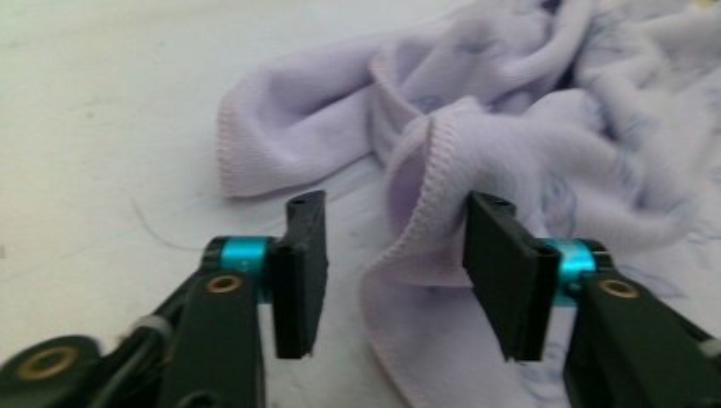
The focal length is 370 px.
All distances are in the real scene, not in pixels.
The point at (184, 143) and the point at (167, 192) are 1.1 in apart.
The range from the camera to the point at (2, 257) is 5.0 in.
The picture puts the point at (53, 330) at a depth of 4.5 in.
Measured from the camera, the point at (448, 58) is 6.1 in away.
The z-distance from the camera to the point at (255, 26) is 9.0 in.
From the viewpoint of this photo, the point at (184, 143) is 6.5 in away.
